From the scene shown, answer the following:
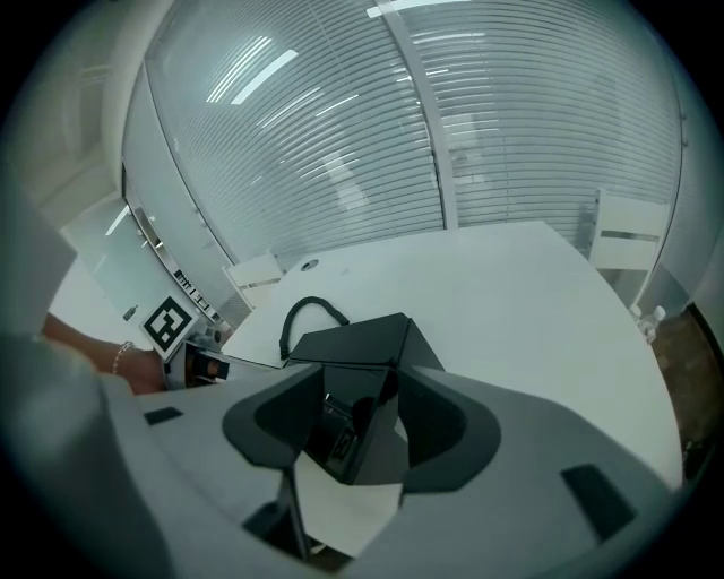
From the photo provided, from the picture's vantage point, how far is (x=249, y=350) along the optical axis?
31.8cm

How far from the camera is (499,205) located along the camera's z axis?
36.9 cm

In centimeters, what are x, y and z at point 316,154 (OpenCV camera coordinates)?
(-13.5, -38.7, 42.2)

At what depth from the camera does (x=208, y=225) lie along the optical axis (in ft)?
2.359

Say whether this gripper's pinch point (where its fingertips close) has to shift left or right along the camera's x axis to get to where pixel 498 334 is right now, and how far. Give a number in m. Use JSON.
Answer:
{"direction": "right", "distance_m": 0.189}

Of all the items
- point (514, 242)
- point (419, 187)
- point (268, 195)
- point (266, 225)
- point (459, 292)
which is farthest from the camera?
point (266, 225)

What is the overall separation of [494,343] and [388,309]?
169 mm

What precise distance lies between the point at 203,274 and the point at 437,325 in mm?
1596

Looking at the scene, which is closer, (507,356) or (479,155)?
(507,356)

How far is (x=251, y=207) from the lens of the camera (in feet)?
1.952

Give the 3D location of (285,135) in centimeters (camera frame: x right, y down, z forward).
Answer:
(-23.2, -45.8, 39.3)

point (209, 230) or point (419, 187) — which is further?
point (209, 230)

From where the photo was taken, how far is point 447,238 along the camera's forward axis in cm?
40.1

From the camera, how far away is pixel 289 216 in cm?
58.5

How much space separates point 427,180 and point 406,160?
0.077 metres

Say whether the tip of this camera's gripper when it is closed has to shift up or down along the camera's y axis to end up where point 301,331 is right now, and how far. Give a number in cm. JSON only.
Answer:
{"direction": "down", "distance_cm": 3.6}

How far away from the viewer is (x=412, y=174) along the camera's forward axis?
0.402 m

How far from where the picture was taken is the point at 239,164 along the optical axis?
18.84 inches

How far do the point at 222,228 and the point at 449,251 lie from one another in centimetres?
101.2

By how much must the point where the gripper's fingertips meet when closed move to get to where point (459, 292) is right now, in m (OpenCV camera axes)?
(0.172, -0.042, 0.158)

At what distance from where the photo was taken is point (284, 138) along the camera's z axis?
1.316 ft

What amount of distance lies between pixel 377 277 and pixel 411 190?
0.903 ft

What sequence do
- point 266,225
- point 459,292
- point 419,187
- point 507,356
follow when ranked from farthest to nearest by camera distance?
point 266,225
point 419,187
point 459,292
point 507,356

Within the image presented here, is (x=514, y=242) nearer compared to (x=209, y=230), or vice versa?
(x=514, y=242)

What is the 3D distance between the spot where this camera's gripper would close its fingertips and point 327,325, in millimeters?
210

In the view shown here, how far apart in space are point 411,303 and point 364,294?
3.85 inches

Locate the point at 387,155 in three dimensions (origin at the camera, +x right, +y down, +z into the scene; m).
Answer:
(0.067, -0.345, 0.386)
